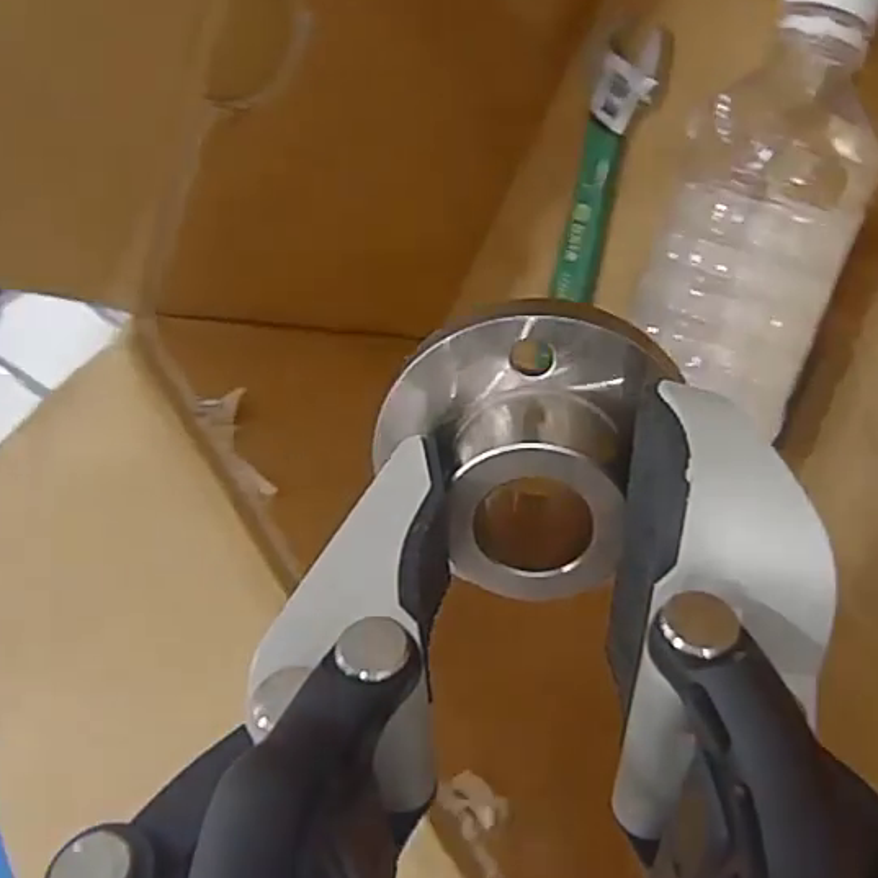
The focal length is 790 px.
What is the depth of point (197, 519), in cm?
25.2
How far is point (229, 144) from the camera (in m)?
0.282
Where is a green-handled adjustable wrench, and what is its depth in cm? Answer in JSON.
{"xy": [628, 87], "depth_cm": 32.4}
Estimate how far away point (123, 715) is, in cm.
23.5
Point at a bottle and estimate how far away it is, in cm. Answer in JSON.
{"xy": [780, 164], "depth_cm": 25.5}
